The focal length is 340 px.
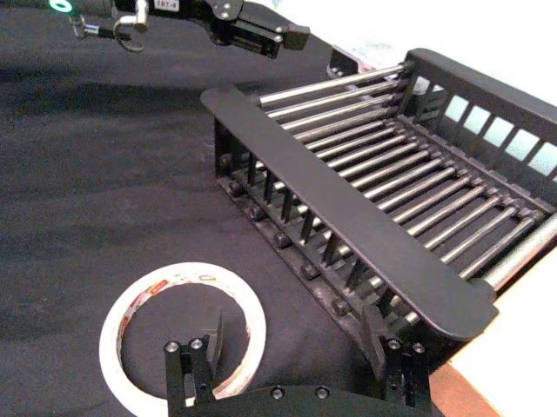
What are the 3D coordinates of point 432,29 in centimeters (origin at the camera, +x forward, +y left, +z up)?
(44.0, -19.8, 23.9)

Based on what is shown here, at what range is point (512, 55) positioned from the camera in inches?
14.63

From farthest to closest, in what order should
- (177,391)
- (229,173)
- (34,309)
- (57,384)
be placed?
1. (229,173)
2. (34,309)
3. (57,384)
4. (177,391)

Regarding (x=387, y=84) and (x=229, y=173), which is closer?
(x=229, y=173)

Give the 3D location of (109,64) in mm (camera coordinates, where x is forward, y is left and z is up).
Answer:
(451, 227, 198)

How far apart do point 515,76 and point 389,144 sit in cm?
16.6

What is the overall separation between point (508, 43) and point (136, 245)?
0.429 meters

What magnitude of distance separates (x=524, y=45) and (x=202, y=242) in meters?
0.388

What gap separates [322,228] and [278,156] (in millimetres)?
91

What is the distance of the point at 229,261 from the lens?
0.805ft

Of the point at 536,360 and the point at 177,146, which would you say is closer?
the point at 536,360

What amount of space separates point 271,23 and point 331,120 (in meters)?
0.123

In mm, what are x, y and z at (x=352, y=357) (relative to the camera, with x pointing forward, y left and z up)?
(206, -44, -87)

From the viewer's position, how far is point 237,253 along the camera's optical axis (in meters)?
0.251

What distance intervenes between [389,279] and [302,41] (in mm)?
222

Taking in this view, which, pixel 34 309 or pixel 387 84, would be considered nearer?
pixel 34 309

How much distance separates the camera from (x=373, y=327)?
16.5cm

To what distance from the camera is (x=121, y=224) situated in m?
0.258

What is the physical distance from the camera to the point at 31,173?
287 millimetres

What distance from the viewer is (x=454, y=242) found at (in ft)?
0.923

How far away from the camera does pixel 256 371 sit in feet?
0.636

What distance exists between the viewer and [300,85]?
0.466 m

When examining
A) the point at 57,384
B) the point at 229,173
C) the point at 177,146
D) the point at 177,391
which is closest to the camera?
the point at 177,391
